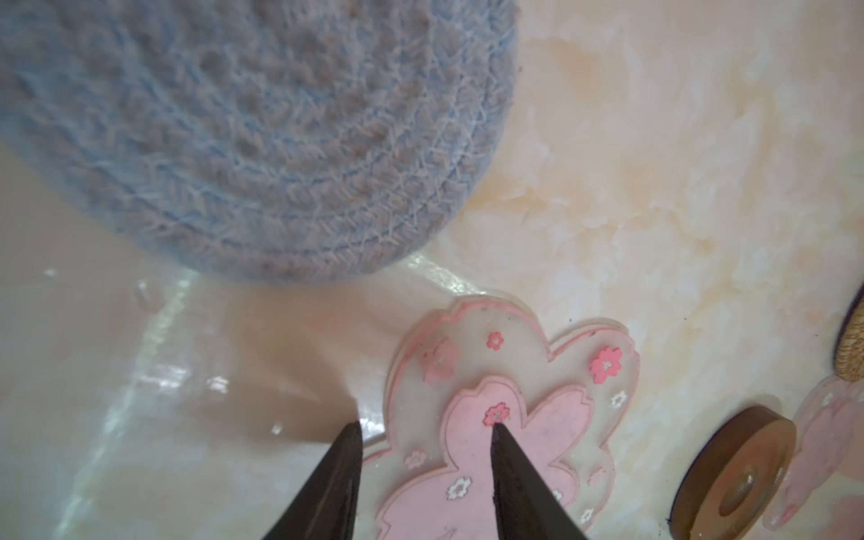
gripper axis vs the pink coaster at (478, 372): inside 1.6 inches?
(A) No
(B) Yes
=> B
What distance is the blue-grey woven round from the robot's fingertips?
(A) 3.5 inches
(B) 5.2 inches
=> A
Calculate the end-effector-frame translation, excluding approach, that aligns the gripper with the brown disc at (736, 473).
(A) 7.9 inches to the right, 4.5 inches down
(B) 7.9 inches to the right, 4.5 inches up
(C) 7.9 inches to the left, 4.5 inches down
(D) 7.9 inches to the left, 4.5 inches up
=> A
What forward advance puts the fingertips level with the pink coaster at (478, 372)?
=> 0.7 inches
